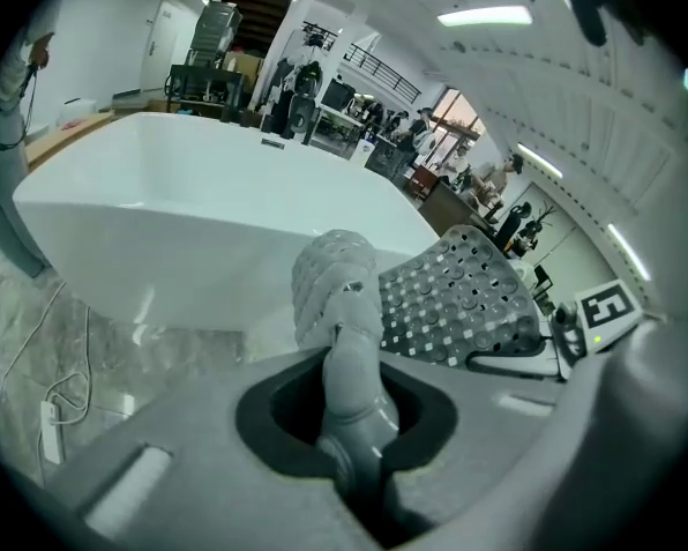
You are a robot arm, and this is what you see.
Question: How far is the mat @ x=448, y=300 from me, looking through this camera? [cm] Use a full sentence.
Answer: Looking through the camera, the mat @ x=448, y=300 is about 21.7 centimeters away.

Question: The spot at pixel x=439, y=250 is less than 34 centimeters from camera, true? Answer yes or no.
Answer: yes

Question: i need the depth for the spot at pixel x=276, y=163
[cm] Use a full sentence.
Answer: Measured from the camera, the spot at pixel x=276, y=163 is 68.2 centimeters away.

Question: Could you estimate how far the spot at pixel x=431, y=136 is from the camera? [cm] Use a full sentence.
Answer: From the lens, the spot at pixel x=431, y=136 is about 210.8 centimeters away.

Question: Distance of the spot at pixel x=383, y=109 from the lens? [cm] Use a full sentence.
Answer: Measured from the camera, the spot at pixel x=383, y=109 is 277.2 centimeters away.

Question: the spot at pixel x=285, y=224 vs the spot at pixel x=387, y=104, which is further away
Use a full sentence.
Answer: Of the spot at pixel x=285, y=224 and the spot at pixel x=387, y=104, the one sitting further away is the spot at pixel x=387, y=104.

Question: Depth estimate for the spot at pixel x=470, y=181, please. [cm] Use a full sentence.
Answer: From the lens, the spot at pixel x=470, y=181 is about 166.6 centimeters away.

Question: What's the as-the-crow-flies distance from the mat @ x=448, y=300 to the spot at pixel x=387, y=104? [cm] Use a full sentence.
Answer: Taking depth into account, the mat @ x=448, y=300 and the spot at pixel x=387, y=104 are 450.2 centimeters apart.

